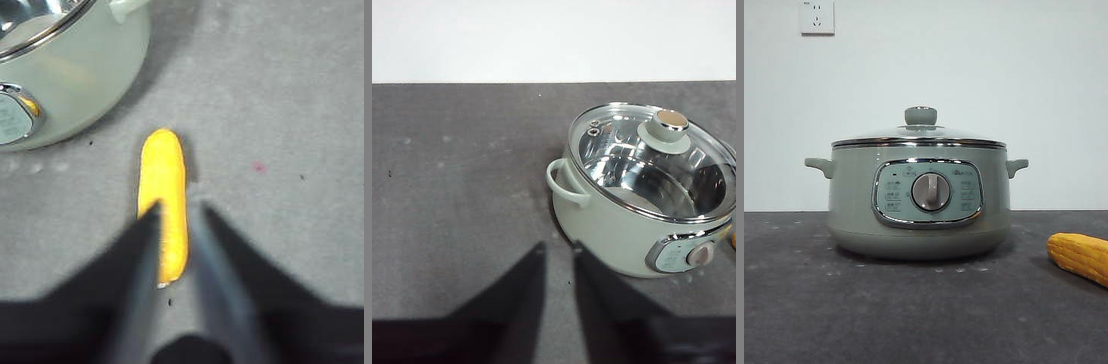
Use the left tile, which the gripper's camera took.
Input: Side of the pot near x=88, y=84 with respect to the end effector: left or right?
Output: left
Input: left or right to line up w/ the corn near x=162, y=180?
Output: left
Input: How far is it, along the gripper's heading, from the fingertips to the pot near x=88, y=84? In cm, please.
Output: 27.7
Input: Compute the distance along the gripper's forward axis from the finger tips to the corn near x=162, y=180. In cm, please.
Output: 23.4
